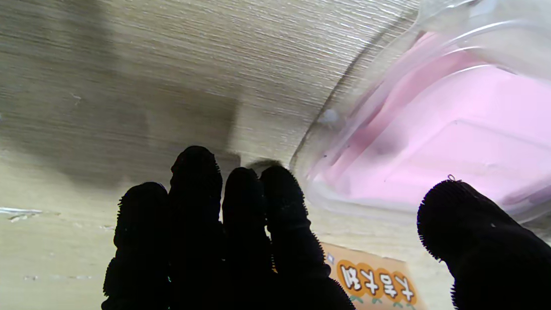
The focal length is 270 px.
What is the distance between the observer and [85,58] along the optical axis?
9.0 centimetres

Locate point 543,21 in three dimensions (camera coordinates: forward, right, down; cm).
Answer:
(8.7, 8.6, -4.3)

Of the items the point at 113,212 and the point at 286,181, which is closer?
the point at 286,181

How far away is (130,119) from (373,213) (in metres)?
0.154

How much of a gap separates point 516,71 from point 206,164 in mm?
121

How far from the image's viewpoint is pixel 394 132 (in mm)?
124

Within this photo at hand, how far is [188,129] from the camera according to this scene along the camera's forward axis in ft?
0.383

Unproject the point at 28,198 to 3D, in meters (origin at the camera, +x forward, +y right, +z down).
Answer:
(0.151, -0.141, 0.025)

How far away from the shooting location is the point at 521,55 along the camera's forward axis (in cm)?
9.7

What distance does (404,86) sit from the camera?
105mm

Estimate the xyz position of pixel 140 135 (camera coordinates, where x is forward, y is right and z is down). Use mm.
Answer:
(118, -59, -9)

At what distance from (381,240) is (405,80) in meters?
0.154

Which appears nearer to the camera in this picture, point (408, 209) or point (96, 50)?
point (96, 50)

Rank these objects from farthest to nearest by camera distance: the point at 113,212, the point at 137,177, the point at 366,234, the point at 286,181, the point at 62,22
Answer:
1. the point at 366,234
2. the point at 113,212
3. the point at 137,177
4. the point at 286,181
5. the point at 62,22

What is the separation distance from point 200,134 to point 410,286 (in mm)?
234

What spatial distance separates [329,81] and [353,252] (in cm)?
17.2

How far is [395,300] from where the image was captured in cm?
21.6

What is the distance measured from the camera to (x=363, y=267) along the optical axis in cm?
22.2

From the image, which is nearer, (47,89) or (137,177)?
(47,89)

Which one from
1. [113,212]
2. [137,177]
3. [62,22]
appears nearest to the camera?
[62,22]

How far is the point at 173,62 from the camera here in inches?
3.67

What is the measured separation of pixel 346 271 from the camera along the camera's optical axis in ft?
0.681

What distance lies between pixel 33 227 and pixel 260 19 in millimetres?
203
